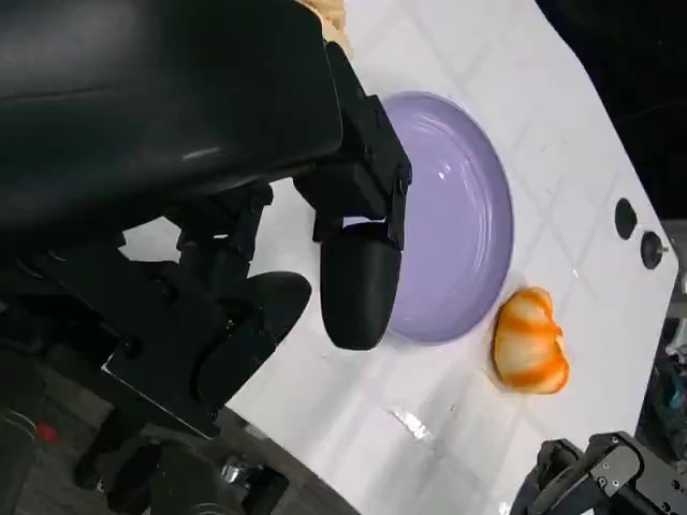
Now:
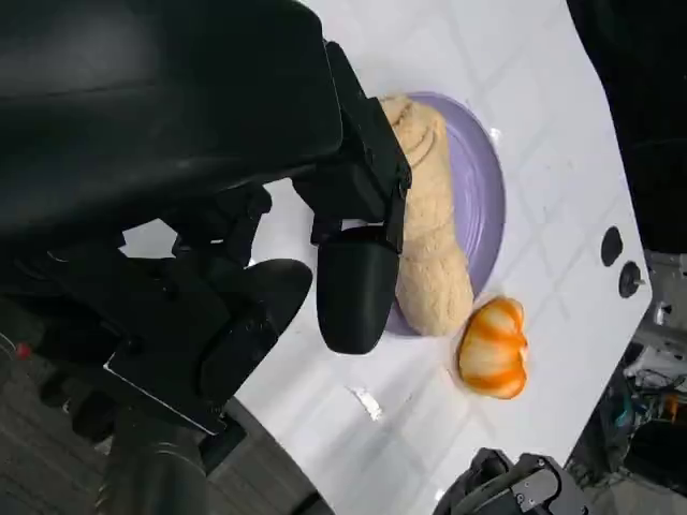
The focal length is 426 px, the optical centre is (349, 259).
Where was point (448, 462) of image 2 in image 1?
[506, 473]
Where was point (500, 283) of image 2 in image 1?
[521, 272]
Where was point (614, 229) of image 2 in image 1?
[624, 201]
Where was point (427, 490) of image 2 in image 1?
[491, 506]
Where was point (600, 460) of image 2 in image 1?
[664, 448]
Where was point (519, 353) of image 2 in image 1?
[555, 342]
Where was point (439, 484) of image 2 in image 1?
[501, 497]
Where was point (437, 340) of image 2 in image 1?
[468, 343]
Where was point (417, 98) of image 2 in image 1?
[396, 99]
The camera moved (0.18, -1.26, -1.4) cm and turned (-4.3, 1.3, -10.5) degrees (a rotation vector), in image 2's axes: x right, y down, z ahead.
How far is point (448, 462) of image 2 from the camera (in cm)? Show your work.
Match in image 1: (506, 473)
Lens distortion: small
Without the rotation = (506, 473) rotated by (4.3, -1.3, 10.5) degrees = (453, 456)
Shift in y = 456 - 462 = -6 px, too small to triangulate
Estimated depth ≈ 44.7 cm
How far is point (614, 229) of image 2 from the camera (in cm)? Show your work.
Match in image 1: (624, 201)
Lens distortion: small
Without the rotation = (624, 201) rotated by (4.3, -1.3, 10.5) degrees = (622, 220)
Shift in y = 220 - 229 = -9 px, too small to triangulate
Estimated depth ≈ 60.5 cm
